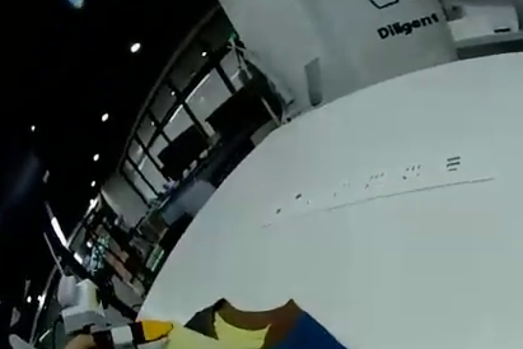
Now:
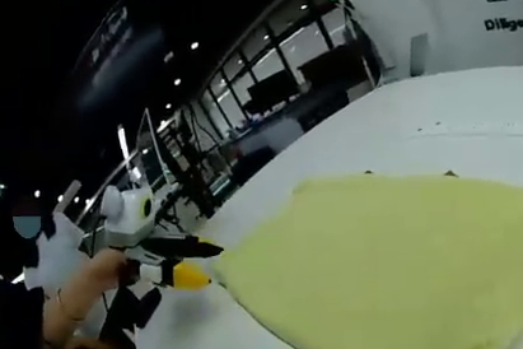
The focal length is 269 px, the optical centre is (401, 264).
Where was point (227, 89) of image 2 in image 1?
[144, 155]
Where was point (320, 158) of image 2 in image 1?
[197, 260]
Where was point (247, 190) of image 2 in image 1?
[150, 301]
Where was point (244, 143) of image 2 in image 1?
[167, 211]
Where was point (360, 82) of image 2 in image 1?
[265, 123]
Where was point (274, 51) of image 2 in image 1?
[181, 107]
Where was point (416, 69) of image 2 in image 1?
[316, 97]
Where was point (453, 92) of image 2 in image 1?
[329, 131]
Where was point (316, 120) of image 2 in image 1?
[223, 176]
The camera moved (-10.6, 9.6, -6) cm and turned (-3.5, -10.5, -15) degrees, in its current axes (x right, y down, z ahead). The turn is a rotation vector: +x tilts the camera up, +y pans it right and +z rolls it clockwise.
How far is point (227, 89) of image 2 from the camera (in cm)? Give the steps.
In image 1: (144, 155)
Lens distortion: too large to triangulate
Estimated depth ≈ 384.9 cm
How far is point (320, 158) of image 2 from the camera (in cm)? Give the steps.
In image 1: (197, 260)
Lens distortion: too large to triangulate
Estimated depth ≈ 48.2 cm
